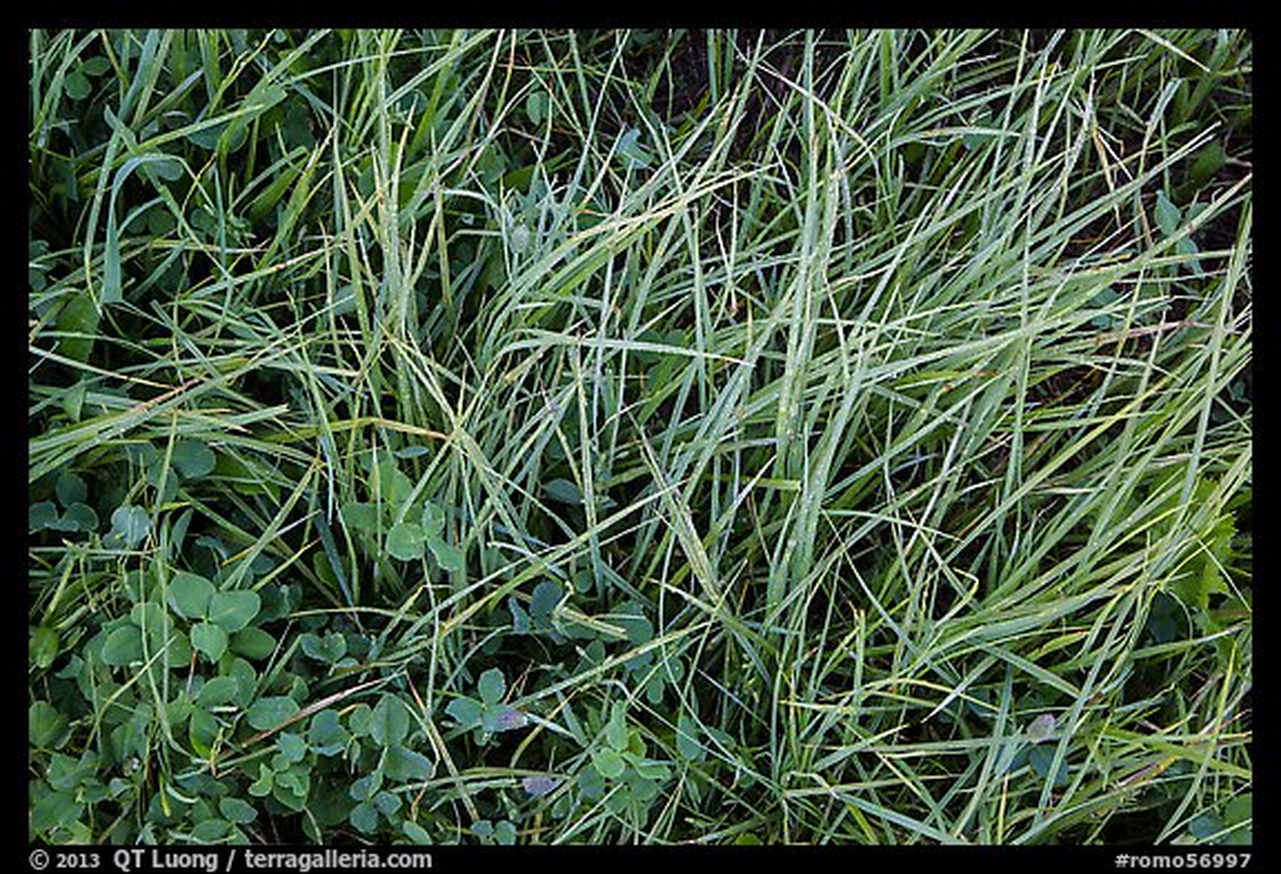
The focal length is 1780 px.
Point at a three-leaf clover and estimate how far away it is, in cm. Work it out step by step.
Location: (488, 708)
Endpoints: (448, 706), (528, 717)
Apparent size = √((528 - 448)² + (717 - 706)²) = 81 px
Real size ≈ 4.0 cm
Distance = focal length · real size / apparent size = 1780 · 4.0 / 81 = 87.9 cm
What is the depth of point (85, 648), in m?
0.88
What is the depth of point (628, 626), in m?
0.91
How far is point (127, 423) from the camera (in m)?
0.88
